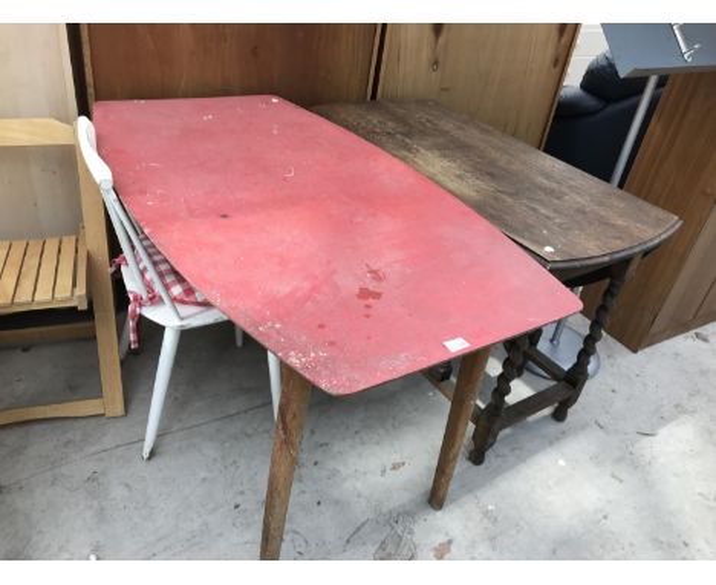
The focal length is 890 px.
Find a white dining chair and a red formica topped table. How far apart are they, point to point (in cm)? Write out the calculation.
White dining chair: at (156, 288), depth ≈ 197.8 cm
Red formica topped table: at (323, 256), depth ≈ 174.4 cm
Gap in the image plane ≈ 38.4 cm
Depth gap = 197.8 − 174.4 = 23.4 cm
Straight-line distance = √(gap in the image plane² + depth gap²) = √(38.4² + 23.4²) = 45.0 cm
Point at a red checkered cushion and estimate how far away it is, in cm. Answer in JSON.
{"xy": [153, 296], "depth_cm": 204.5}
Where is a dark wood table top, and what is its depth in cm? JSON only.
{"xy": [513, 184], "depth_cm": 217.7}
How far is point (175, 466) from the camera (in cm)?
222.0
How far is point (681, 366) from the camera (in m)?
2.798
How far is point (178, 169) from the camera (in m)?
1.957
